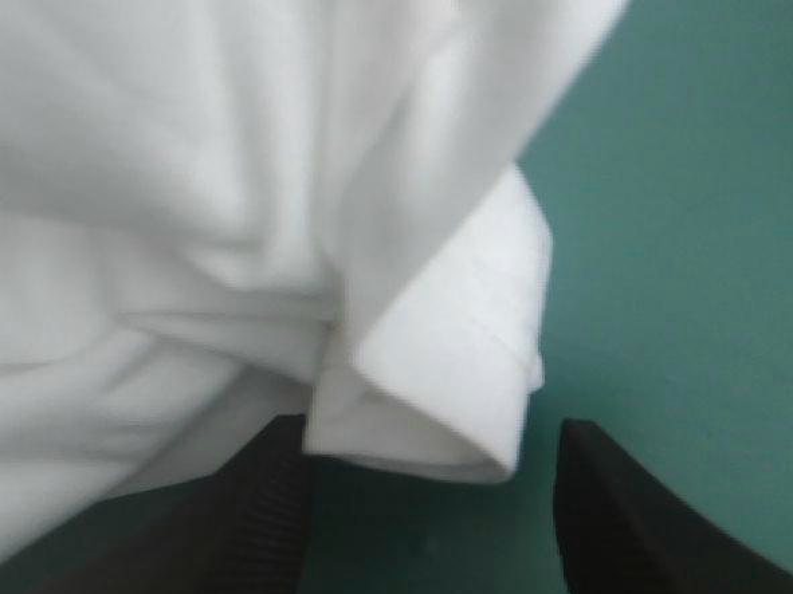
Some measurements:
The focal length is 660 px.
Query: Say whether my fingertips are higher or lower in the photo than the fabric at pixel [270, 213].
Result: lower
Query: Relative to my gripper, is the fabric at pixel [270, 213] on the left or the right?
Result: left
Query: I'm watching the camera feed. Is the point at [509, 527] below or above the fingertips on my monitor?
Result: below
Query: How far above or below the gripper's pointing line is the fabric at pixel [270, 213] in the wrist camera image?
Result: 5.4 centimeters up
